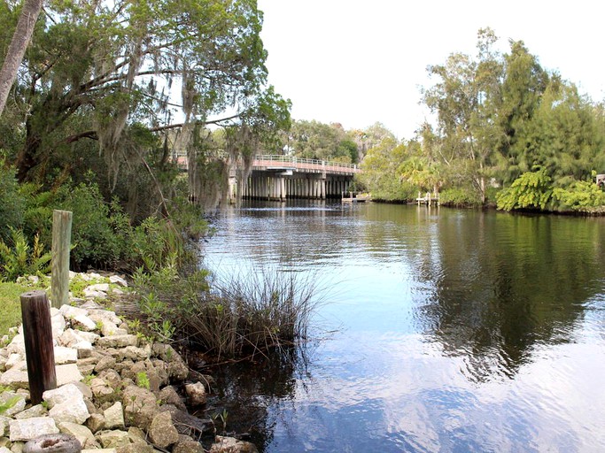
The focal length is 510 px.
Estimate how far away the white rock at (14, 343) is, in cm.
512.9
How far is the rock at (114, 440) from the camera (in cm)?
403.5
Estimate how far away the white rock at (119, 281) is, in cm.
904.7
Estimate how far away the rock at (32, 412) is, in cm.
402.7
